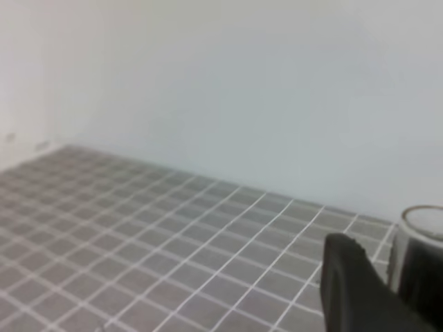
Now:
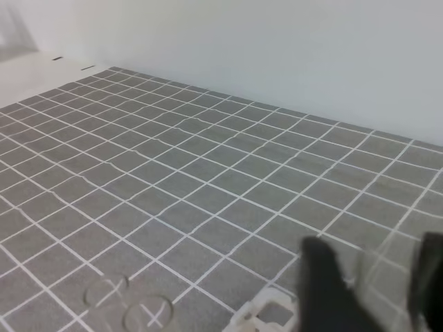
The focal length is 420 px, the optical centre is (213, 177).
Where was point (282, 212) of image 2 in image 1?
[220, 272]
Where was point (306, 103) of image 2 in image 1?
[240, 177]
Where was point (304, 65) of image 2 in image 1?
[236, 147]
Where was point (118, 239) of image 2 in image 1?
[80, 303]
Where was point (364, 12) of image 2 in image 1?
[278, 109]
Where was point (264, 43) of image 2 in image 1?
[202, 128]
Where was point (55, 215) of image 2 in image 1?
[21, 285]
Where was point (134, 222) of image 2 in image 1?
[94, 287]
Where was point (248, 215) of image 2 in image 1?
[192, 276]
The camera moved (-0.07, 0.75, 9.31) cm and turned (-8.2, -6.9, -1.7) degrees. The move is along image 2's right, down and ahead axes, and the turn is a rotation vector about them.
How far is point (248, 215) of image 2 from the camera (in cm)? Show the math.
Same point in image 1: (192, 276)
Lens distortion: small
Corrected for the turn = (192, 276) rotated by (8.2, 6.9, 1.7) degrees = (241, 214)
Disparity in x = 241 - 248 = -7 px, too small to triangulate
Depth by eye ≈ 41.4 cm
